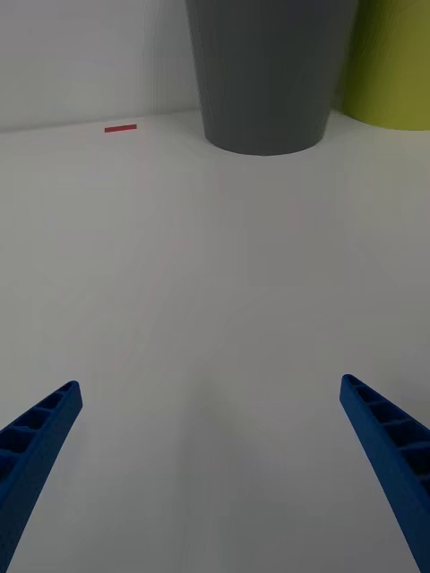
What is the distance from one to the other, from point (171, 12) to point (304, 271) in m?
0.41

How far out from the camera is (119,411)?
0.19 metres

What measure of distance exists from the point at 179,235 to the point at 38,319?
0.425 feet

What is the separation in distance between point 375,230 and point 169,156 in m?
0.26

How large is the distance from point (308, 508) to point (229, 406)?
0.06m

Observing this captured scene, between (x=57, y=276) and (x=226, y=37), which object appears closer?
(x=57, y=276)

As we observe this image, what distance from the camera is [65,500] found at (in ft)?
0.52

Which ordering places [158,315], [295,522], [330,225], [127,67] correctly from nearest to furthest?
[295,522]
[158,315]
[330,225]
[127,67]

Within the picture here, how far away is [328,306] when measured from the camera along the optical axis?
23.5cm

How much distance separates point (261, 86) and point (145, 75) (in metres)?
0.22

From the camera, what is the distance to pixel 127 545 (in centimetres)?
14.4

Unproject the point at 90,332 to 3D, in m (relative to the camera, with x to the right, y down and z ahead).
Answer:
(-0.080, 0.029, 0.229)

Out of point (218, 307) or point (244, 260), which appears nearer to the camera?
point (218, 307)

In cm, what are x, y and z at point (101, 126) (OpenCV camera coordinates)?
(-16.3, -23.6, 51.0)

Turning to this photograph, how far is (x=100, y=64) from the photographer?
477mm

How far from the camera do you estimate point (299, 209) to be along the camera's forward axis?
32.4 centimetres

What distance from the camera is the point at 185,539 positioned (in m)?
0.14

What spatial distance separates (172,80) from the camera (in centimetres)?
50.8

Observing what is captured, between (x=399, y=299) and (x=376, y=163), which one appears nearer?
(x=399, y=299)

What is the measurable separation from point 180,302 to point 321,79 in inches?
11.48

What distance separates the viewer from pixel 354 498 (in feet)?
0.50

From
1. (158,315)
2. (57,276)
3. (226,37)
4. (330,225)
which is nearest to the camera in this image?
(158,315)

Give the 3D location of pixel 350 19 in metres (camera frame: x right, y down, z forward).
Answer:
(0.135, -0.266, 0.344)
